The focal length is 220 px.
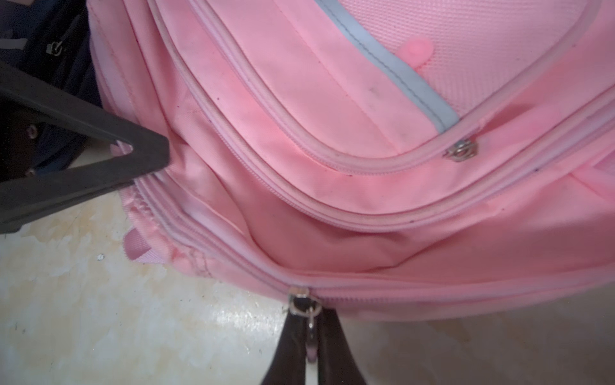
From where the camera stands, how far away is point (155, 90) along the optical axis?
0.419 feet

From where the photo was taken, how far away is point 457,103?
0.303 ft

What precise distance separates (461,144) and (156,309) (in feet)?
0.714

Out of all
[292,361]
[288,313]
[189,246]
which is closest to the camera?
[292,361]

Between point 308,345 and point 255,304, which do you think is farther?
point 255,304

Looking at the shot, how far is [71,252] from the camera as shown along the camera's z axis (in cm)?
18.8

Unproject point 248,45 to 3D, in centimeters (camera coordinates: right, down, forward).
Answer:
(-3.0, -7.1, 11.2)

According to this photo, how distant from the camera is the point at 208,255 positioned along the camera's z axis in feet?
0.347

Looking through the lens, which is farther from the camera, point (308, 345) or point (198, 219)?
point (198, 219)

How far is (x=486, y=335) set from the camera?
0.119 metres

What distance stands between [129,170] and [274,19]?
10.3 centimetres

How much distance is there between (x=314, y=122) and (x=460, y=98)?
0.208 ft

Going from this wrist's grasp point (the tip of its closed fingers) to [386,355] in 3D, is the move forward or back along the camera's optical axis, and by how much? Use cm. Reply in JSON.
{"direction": "forward", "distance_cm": 3.1}

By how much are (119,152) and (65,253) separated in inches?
5.95

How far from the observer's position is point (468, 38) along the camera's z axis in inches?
3.72

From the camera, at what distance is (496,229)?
0.099 m

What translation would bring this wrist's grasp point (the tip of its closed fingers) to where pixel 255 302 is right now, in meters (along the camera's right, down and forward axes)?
(-0.036, 0.021, 0.054)

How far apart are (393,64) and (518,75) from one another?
50mm

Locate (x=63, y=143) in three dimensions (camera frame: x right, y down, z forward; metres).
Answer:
(-0.207, -0.038, 0.183)

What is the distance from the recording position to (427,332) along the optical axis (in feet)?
0.408

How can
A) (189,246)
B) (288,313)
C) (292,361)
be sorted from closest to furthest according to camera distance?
1. (292,361)
2. (288,313)
3. (189,246)

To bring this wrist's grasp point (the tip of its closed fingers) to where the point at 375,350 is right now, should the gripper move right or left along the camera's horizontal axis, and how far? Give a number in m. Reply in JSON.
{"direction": "right", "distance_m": 0.040}

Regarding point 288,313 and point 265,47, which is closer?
point 288,313

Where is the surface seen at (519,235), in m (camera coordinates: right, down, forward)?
(0.095, 0.018, 0.096)

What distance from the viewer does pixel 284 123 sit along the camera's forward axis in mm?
107

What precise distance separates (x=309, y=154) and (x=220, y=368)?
0.479 feet

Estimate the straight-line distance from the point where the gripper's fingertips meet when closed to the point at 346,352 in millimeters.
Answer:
32
